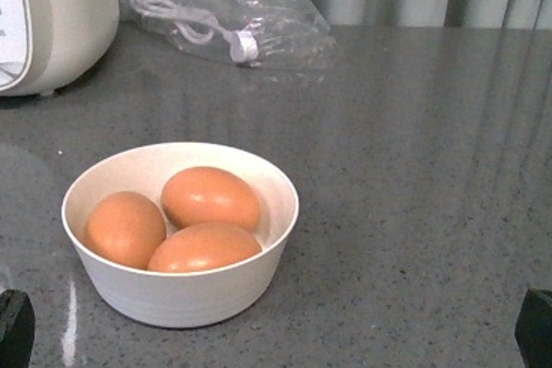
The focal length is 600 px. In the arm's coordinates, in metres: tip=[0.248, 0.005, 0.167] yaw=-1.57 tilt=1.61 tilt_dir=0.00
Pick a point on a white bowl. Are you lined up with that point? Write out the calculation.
White bowl: pixel (156, 299)
Spot straight below the gripper: below the picture
Error right in the picture ≈ -0.038 m
Error up in the picture ≈ 0.133 m
Picture right, in the arm's axes = (cos(yaw), sin(yaw)) = (cos(-1.57), sin(-1.57)) = (0.001, -1.000)
Picture up, in the arm's axes = (-sin(yaw), cos(yaw)) = (1.000, 0.001)
Move = error right × picture right + error up × picture up = -0.038 × (0.001, -1.000) + 0.133 × (1.000, 0.001) = (0.133, 0.038) m
New position = tip + move = (0.248, 0.005) + (0.133, 0.038) = (0.381, 0.043) m
Distance to move = √(0.133² + 0.038²) = 0.138 m
Lined up (within 0.02 m)? 0.138 ≥ 0.02, so no
